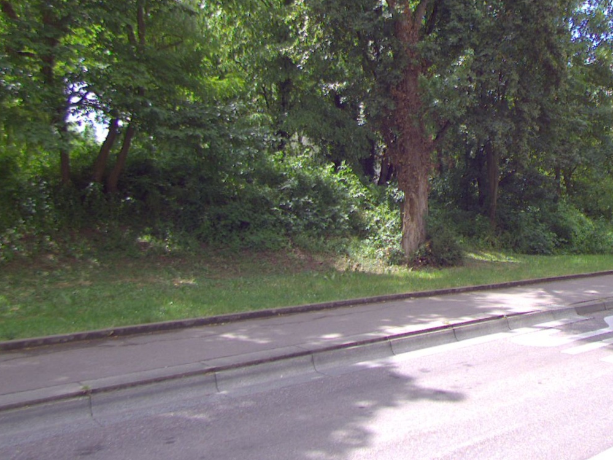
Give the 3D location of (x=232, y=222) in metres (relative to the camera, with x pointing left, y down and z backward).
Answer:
(1.60, -0.18, -13.92)

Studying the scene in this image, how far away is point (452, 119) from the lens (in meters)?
12.3

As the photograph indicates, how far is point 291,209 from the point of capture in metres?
15.2

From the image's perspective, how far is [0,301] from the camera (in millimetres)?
9169

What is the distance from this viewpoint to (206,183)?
49.4 feet

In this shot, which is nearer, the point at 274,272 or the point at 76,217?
the point at 274,272

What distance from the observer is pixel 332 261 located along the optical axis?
43.5 feet

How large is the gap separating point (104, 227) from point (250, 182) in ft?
11.6

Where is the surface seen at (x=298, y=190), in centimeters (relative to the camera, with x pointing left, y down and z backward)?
(16, -94, -1533)

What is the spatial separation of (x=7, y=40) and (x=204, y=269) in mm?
4809

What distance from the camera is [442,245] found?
1317 centimetres

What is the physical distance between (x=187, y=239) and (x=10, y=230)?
3165 millimetres

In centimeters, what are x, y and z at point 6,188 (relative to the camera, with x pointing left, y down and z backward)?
(591, -82, -1295)

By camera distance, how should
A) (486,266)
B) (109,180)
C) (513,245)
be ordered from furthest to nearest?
(513,245) > (109,180) > (486,266)

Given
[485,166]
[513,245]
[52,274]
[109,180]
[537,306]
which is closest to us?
[537,306]

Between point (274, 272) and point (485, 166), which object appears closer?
point (274, 272)

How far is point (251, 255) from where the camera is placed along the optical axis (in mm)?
12980

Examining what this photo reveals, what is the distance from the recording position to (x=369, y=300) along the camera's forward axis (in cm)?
878

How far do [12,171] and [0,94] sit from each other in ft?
11.9

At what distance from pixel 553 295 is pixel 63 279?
25.9 feet

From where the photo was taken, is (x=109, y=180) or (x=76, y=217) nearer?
(x=76, y=217)

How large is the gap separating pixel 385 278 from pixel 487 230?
28.7 feet

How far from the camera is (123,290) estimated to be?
9973 mm
